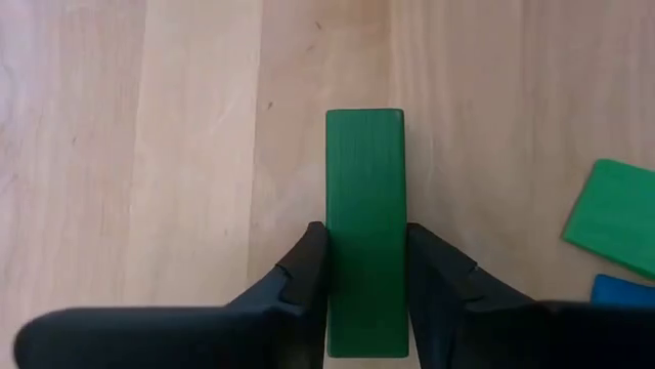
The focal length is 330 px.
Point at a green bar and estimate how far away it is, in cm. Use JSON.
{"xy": [364, 132], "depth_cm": 9.9}
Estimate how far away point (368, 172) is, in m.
0.10
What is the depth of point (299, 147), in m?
0.12
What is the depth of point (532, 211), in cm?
10.7
